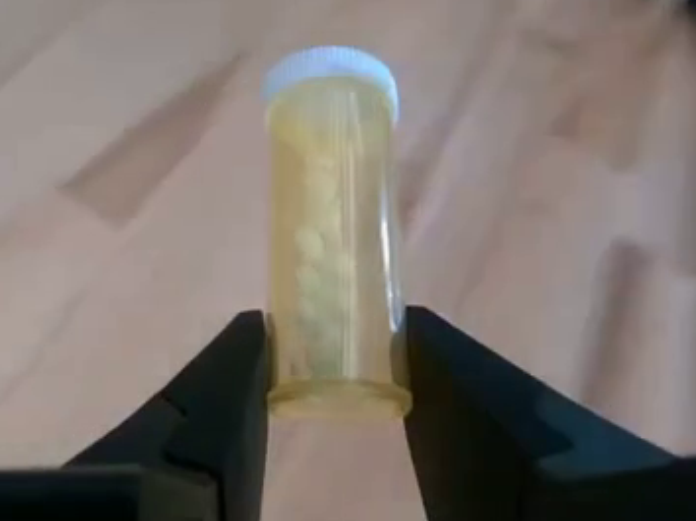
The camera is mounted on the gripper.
Question: I need the width of the yellow medicine bottle. No need to be exact.
Answer: approx. 2 cm

Question: the depth at the yellow medicine bottle? No need to be exact.
Answer: approx. 10 cm

Question: I'm wondering how far the white cap near (329,71) is from the yellow medicine bottle near (329,234). No need to be exact.
Answer: approx. 3 cm

